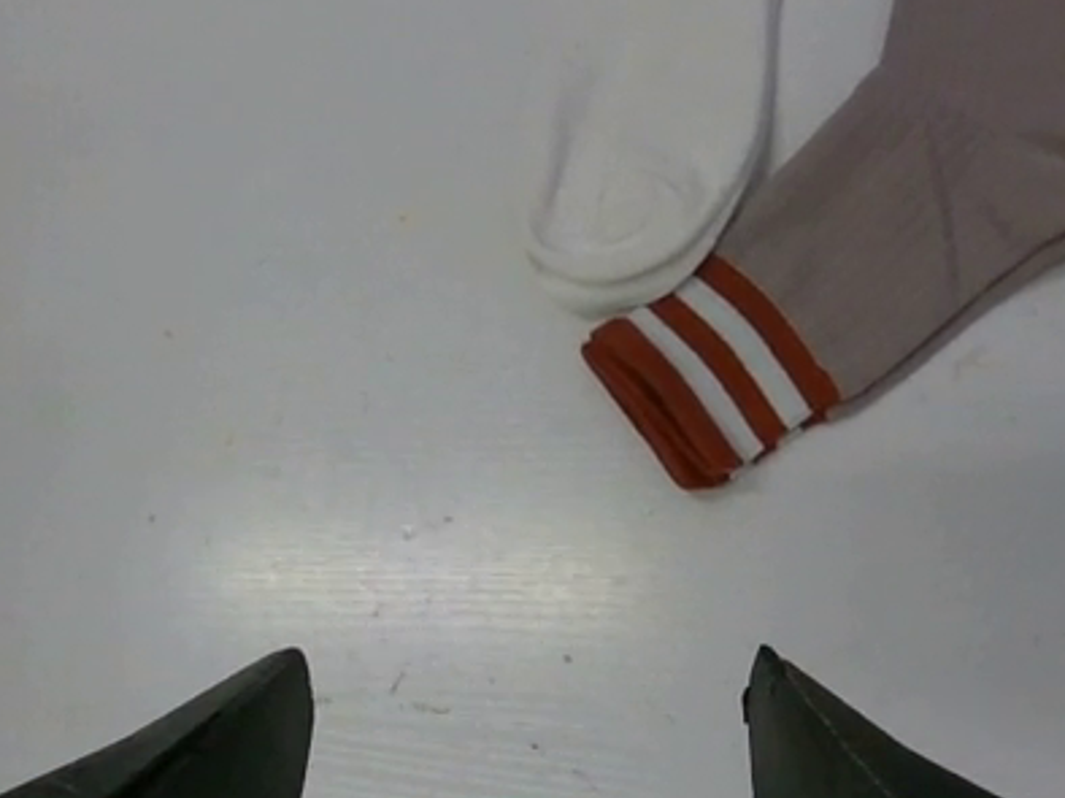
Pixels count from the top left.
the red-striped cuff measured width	0.061 m
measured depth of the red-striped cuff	0.351 m
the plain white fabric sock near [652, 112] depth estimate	0.376 m
